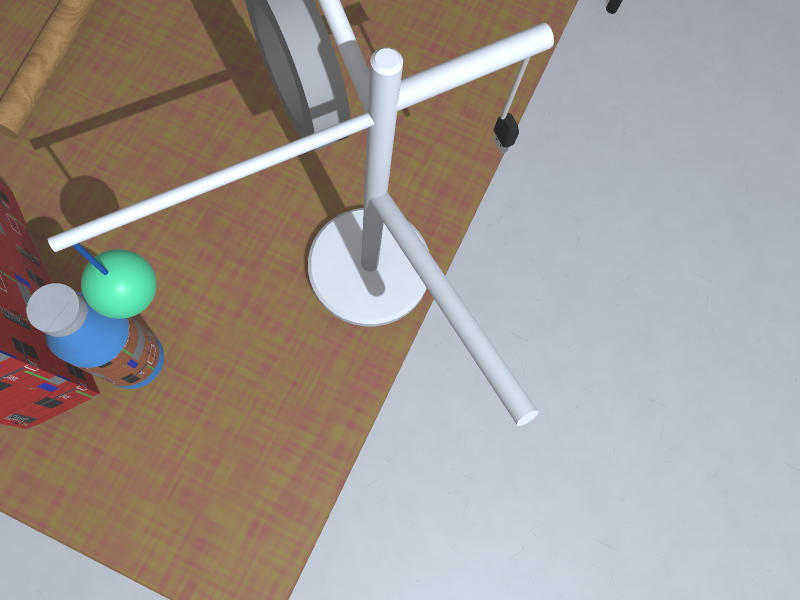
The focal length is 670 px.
Looking at the plug near 505,132 and the point at 108,218, the one further back is the plug near 505,132.
In this photo, of the ball near 119,284 and the bottle near 95,338, the one closer to the camera is the ball.
Weighing the point at 318,452 against the point at 46,351 for camera distance, the nearer is the point at 46,351.
As the crow flies, the plug near 505,132 to the bottle near 95,338 is 11.4 inches.
The point at 443,94 has a depth from the camera of 25.1 inches.
A string stretched from the point at 100,321 to the ball near 119,284 would measure 3.1 inches.
